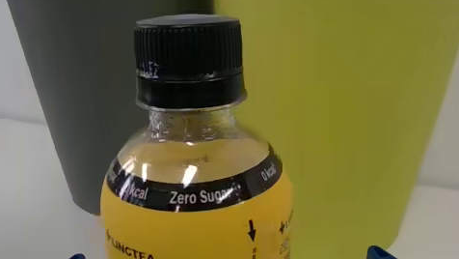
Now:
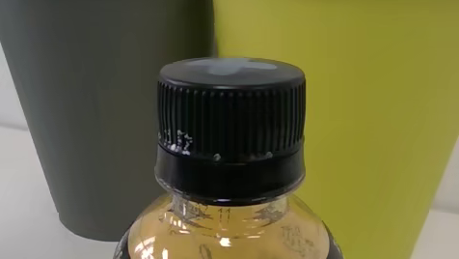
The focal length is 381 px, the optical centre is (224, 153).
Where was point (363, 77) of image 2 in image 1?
[346, 50]
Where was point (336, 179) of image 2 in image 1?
[325, 146]
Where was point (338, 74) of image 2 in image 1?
[324, 48]
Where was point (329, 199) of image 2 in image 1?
[320, 166]
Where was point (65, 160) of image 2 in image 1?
[78, 140]
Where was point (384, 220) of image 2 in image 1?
[372, 186]
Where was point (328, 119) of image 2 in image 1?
[316, 90]
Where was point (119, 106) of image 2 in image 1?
[127, 87]
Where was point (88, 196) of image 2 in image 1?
[99, 174]
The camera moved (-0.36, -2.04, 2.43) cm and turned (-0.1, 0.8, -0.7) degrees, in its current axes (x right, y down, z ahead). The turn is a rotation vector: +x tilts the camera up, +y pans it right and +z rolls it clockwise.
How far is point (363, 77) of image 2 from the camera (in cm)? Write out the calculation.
Match in image 1: (346, 50)
Lens distortion: small
With the camera's turn undone = (346, 50) rotated by (0.1, -0.8, 0.7) degrees = (341, 51)
Parallax in y = 51 − 77 = -26 px
Pixels from centre = 51 − 153 = -102 px
Depth = (focal length × move down − pixels from centre × move ahead) / parallax = (381 × (-2.04) − (-102) × 2.43) / (-26) = (-777.24 − (-247.86)) / (-26) = -529.38 / (-26) = 20.4 cm
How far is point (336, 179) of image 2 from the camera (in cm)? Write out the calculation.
Match in image 1: (325, 146)
Lens distortion: small
With the camera's turn undone = (325, 146) rotated by (0.1, -0.8, 0.7) degrees = (319, 147)
Parallax in y = 147 − 179 = -32 px
Pixels from centre = 147 − 153 = -6 px
Depth = (focal length × move down − pixels from centre × move ahead) / parallax = (381 × (-2.04) − (-6) × 2.43) / (-32) = (-777.24 − (-14.58)) / (-32) = -762.66 / (-32) = 23.8 cm
